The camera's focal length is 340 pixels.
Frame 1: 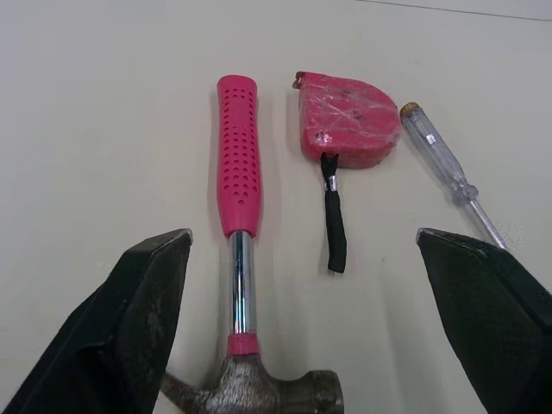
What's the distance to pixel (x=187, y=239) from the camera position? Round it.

4 inches

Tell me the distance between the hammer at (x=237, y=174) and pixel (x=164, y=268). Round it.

4 inches

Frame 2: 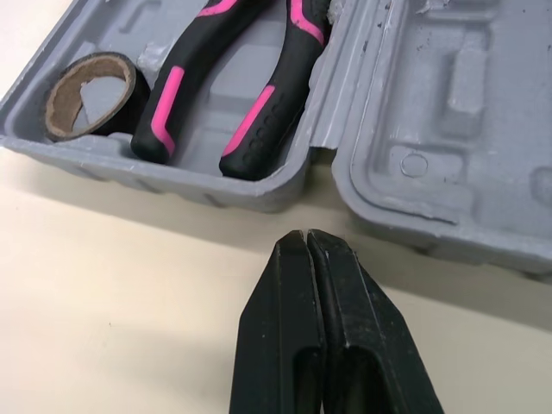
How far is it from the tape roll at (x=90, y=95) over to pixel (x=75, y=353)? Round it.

4 inches

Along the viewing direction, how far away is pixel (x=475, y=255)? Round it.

3 inches

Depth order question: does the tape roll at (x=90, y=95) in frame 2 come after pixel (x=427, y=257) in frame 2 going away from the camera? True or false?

true

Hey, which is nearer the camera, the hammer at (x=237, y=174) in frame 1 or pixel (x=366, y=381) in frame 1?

pixel (x=366, y=381) in frame 1

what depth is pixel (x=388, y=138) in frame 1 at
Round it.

7 inches

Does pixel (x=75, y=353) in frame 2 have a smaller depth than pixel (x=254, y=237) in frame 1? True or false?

true

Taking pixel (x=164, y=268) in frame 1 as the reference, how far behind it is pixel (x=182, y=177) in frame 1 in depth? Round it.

4 inches

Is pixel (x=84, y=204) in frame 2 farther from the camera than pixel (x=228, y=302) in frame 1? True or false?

false

